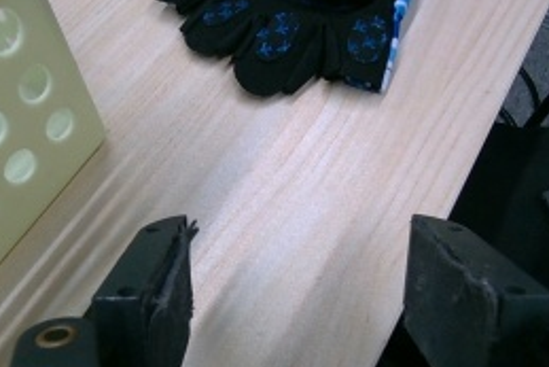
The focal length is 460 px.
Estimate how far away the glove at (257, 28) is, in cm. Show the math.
True size ≈ 7.4 cm
Opposite edges: (181, 28), (397, 28)
Apparent size = 397 - 181 = 216 px
Depth = focal length * true size / apparent size = 460 * 7.4 / 216 = 15.8 cm
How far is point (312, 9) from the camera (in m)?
0.161
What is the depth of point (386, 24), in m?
0.152
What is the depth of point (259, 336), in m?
0.118
